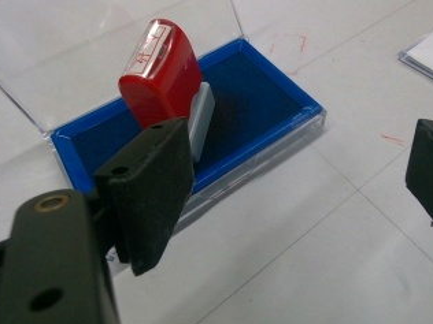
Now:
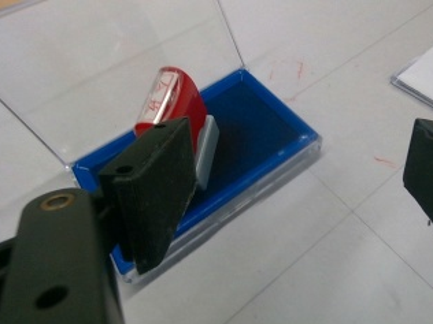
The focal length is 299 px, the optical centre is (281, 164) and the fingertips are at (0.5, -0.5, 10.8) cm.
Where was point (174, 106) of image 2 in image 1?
[165, 61]
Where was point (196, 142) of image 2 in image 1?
[189, 109]
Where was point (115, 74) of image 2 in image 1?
[104, 42]
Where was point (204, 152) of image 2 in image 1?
[198, 121]
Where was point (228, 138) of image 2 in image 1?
[224, 108]
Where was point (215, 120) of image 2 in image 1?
[211, 89]
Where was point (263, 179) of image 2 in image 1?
[262, 154]
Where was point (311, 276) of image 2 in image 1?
[313, 258]
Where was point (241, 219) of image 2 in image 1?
[237, 195]
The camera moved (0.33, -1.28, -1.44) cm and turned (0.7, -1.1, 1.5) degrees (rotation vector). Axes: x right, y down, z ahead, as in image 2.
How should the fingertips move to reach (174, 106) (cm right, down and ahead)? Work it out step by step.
Match in image 1: (165, 61)
Lens distortion: small
Without the rotation = (165, 61) rotated by (-0.7, 1.1, -1.5) degrees = (169, 69)
Shift in y = 69 - 106 = -37 px
Pixels from centre = 69 - 164 = -95 px
Depth = (focal length · move down - pixels from centre · move ahead) / shift = (299 · (-1.28) - (-95) · (-1.44)) / (-37) = (-382.72 - 136.8) / (-37) = -519.52 / (-37) = 14.0 cm
Right of the camera = (x - centre x) · depth / focal length = (174 - 281) · 14.0 / 299 = -5.0 cm
Down from the camera = (y - centre y) · depth / focal length = (106 - 164) · 14.0 / 299 = -2.7 cm
From the fingertips = (right, down, depth) - fingertips = (-5.0, -2.7, 14.0) - (0.5, -0.5, 10.8) = (-5.5, -2.2, 3.2) cm
Between the fingers? no
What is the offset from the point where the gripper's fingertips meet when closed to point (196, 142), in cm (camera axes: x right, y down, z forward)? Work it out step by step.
Match in image 1: (189, 109)
Lens distortion: small
Without the rotation = (189, 109) rotated by (-0.7, 1.1, -1.5) degrees = (194, 115)
Shift in y = 115 - 142 = -27 px
Pixels from centre = 115 - 164 = -49 px
Depth = (focal length · move down - pixels from centre · move ahead) / shift = (299 · (-1.28) - (-49) · (-1.44)) / (-27) = (-382.72 - 70.56) / (-27) = -453.28 / (-27) = 16.8 cm
Right of the camera = (x - centre x) · depth / focal length = (196 - 281) · 16.8 / 299 = -4.8 cm
Down from the camera = (y - centre y) · depth / focal length = (142 - 164) · 16.8 / 299 = -1.2 cm
From the fingertips = (right, down, depth) - fingertips = (-4.8, -1.2, 16.8) - (0.5, -0.5, 10.8) = (-5.3, -0.7, 6.0) cm
Between the fingers? no
